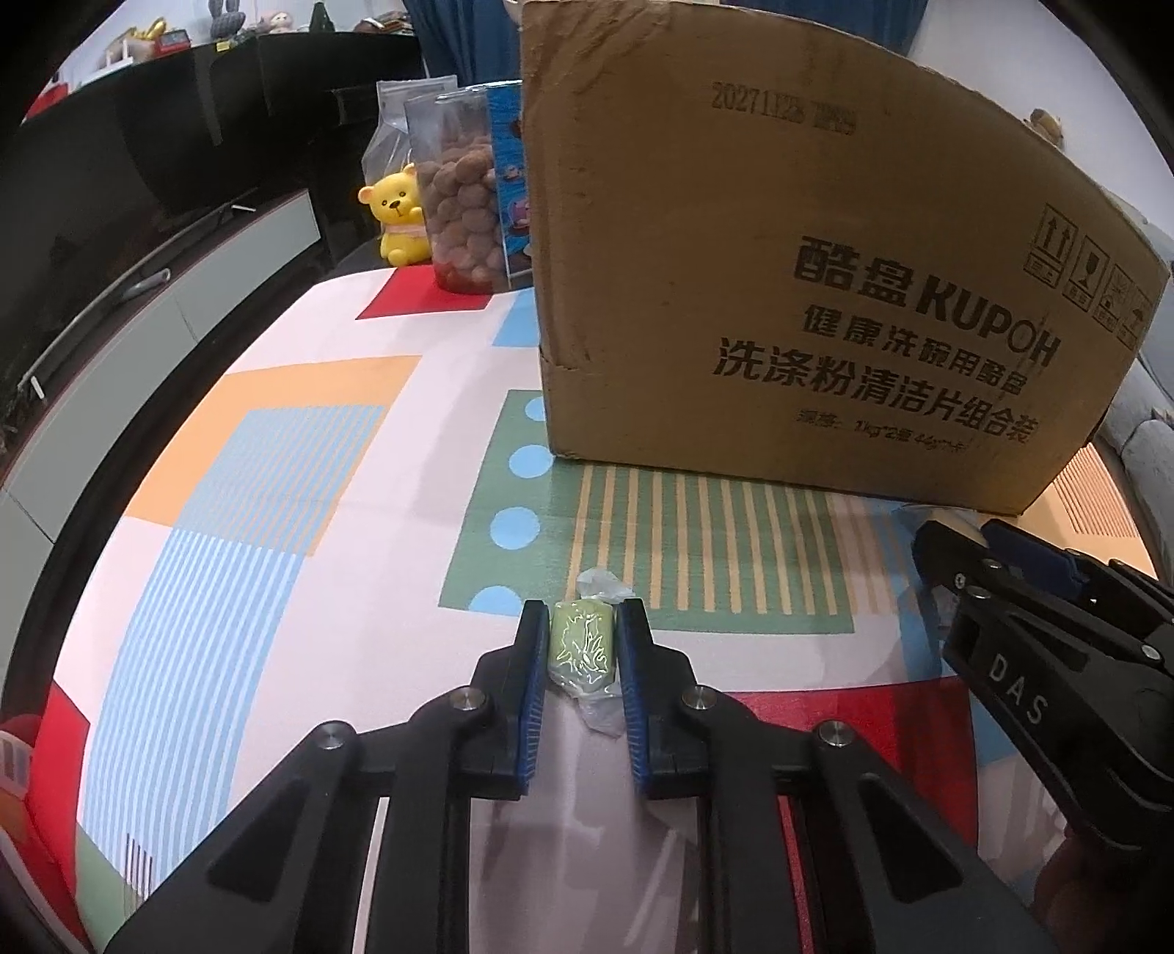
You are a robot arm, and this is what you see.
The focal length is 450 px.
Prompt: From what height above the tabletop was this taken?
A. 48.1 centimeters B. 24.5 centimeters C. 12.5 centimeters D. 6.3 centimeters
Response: C

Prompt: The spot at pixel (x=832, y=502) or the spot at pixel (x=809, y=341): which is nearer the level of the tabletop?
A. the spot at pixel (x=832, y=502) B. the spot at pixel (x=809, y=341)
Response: A

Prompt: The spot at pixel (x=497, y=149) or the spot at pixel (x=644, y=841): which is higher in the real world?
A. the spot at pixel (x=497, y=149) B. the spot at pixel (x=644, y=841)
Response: A

